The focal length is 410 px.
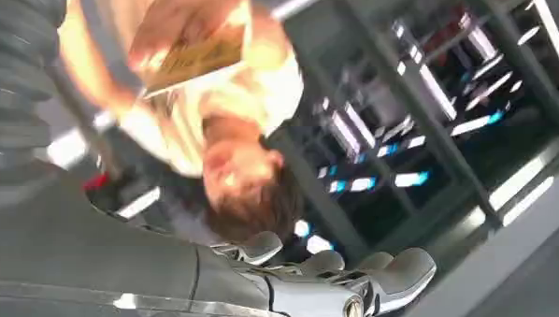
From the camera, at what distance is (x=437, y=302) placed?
128.45 inches

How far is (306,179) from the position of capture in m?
3.460

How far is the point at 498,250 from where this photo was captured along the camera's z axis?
11.038 ft

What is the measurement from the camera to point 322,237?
3.456m

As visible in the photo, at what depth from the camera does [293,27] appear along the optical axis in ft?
11.311
